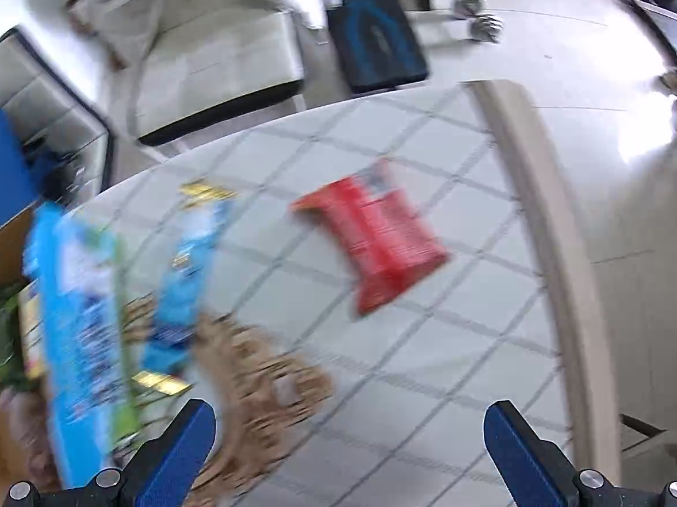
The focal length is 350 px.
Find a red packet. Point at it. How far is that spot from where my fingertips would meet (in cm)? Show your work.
Where the fingertips would meet: at (352, 402), depth ~ 12.9 cm
Red packet: at (380, 243), depth ~ 24.2 cm
Ahead = object depth - fingertip depth = 24.2 - 12.9 = 11.3 cm
Right of the fingertips ~ 2.0 cm
Down from the fingertips ~ -7.9 cm
Straight-line distance = sqrt(ahead**2 + right**2 + down**2) = sqrt(11.3**2 + 2.0**2 + (-7.9)**2) = 13.9 cm
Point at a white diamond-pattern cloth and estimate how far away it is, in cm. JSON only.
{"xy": [409, 375], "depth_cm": 25.9}
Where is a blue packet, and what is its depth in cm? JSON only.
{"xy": [182, 289], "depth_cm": 25.9}
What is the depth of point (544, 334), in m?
0.252
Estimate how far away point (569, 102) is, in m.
0.988
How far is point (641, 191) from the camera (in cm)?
93.7
